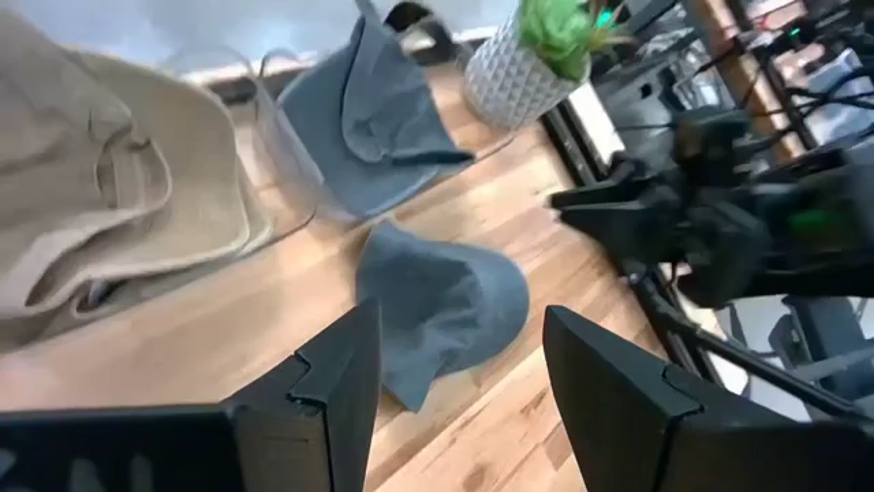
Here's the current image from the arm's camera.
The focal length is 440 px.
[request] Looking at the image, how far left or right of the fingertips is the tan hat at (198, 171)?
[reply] left: 223 mm
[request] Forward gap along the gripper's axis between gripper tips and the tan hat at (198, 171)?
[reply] 288 mm
